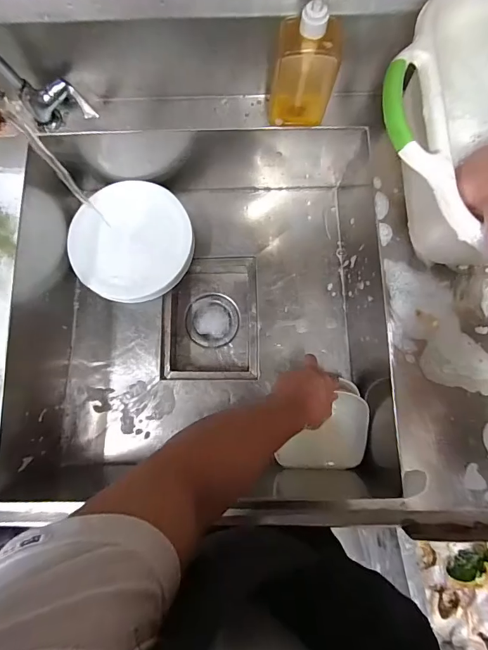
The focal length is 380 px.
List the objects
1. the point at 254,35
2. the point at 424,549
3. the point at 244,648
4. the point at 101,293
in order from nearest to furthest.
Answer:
1. the point at 244,648
2. the point at 254,35
3. the point at 101,293
4. the point at 424,549

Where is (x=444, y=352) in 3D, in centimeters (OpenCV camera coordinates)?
(27.8, 3.6, 54.6)

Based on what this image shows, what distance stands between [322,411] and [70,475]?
481 mm

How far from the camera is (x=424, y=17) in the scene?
1.345 ft

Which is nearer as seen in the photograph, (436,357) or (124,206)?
(436,357)

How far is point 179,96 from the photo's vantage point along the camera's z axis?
0.59m

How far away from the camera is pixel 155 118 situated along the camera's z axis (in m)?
0.61

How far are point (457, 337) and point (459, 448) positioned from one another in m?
0.15

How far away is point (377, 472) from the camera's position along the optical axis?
0.64 m

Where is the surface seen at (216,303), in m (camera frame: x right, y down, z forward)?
(-0.060, -0.050, 0.834)

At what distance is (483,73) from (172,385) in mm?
658

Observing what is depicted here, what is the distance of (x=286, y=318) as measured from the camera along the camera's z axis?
2.458ft

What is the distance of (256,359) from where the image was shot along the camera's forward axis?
0.75 metres

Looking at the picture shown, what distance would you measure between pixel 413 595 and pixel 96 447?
0.64m

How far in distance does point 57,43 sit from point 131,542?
620 mm

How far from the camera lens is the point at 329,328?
750 mm

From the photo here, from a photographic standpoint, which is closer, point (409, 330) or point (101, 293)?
point (409, 330)

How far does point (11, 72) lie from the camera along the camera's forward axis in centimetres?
47.6

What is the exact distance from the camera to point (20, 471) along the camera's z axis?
585mm

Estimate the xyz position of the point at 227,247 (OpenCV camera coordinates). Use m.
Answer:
(-0.036, -0.168, 0.806)

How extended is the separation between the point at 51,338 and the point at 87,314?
10.7 cm

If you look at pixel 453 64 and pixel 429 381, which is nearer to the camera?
pixel 453 64

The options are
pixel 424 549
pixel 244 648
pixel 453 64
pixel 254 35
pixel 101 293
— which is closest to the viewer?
pixel 244 648
